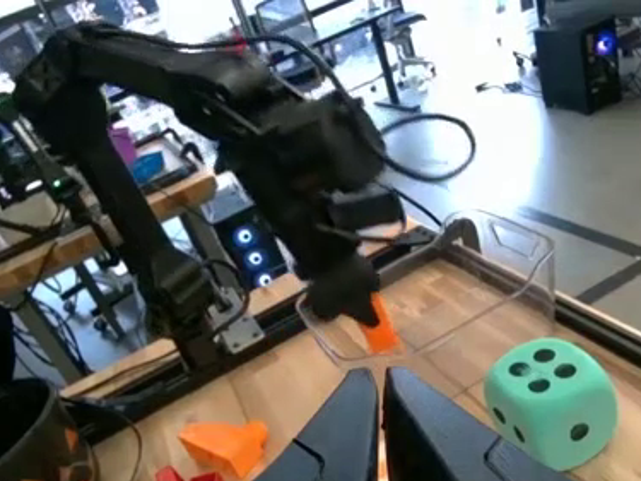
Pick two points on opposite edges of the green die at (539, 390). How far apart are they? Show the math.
Real size ≈ 10.6 cm
Endpoints: (498, 361), (608, 439)
Size in the image = √((608 - 498)² + (439 - 361)²) = 135 px
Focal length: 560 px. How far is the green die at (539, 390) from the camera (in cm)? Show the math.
Distance = focal length · real size / size in the image = 560 · 10.6 / 135 = 44.0 cm
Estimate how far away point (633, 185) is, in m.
2.528
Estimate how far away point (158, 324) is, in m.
0.707
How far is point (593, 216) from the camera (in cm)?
243.6
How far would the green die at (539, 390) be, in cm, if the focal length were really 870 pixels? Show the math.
Distance = focal length · real size / size in the image = 870 · 10.6 / 135 = 68.3 cm
